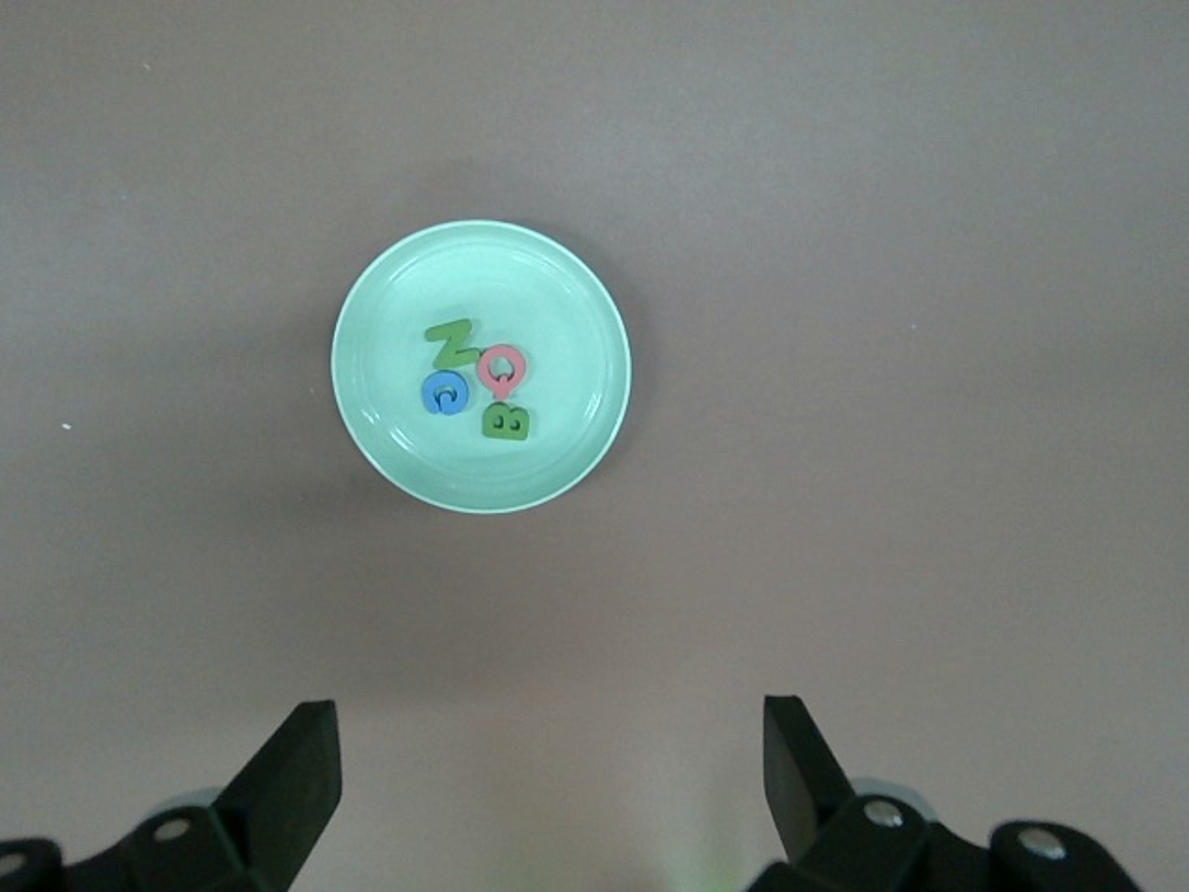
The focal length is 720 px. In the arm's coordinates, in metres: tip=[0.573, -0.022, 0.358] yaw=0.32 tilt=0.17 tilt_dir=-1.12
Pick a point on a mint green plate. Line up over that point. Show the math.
Mint green plate: at (480, 459)
Going straight down, the gripper lands at: (566, 391)
Error right in the picture ≈ -0.063 m
Error up in the picture ≈ -0.048 m
Picture right, in the arm's axes = (cos(yaw), sin(yaw)) = (cos(0.32), sin(0.32)) = (0.949, 0.315)
Picture up, in the arm's axes = (-sin(yaw), cos(yaw)) = (-0.315, 0.949)
Move = error right × picture right + error up × picture up = -0.063 × (0.949, 0.315) + (-0.048) × (-0.315, 0.949) = (-0.045, -0.065) m
Target = tip + move = (0.573, -0.022) + (-0.045, -0.065) = (0.528, -0.087) m
Length of the move = √((-0.045)² + (-0.065)²) = 0.079 m
Already lined up (within 0.02 m)? 0.079 ≥ 0.02, so no
